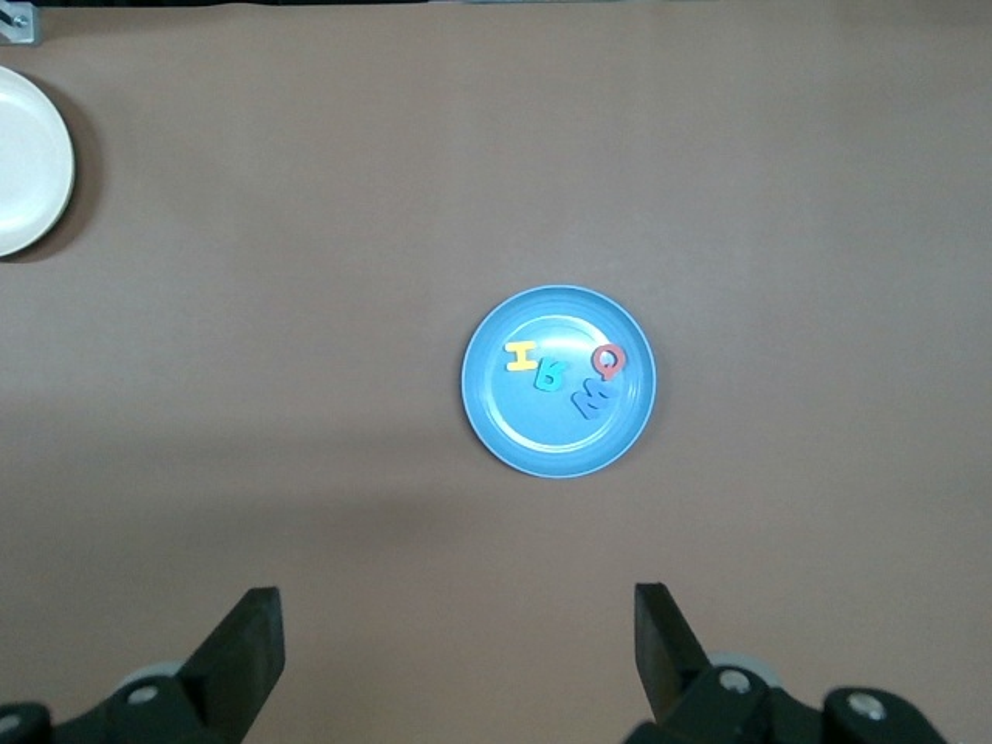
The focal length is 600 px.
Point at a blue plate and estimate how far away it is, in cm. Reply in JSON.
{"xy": [560, 380], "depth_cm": 62.8}
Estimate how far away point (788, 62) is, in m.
0.625
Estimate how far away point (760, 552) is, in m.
0.638
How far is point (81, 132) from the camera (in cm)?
63.4
